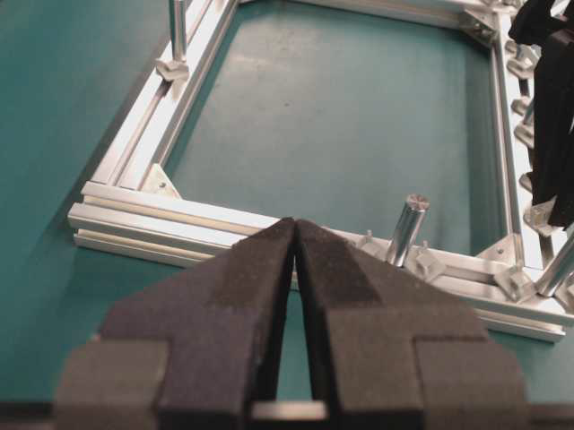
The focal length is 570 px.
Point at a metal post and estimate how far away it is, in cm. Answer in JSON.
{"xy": [415, 208], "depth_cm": 29.7}
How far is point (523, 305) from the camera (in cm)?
32.6
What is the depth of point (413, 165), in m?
0.429
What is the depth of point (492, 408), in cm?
6.6
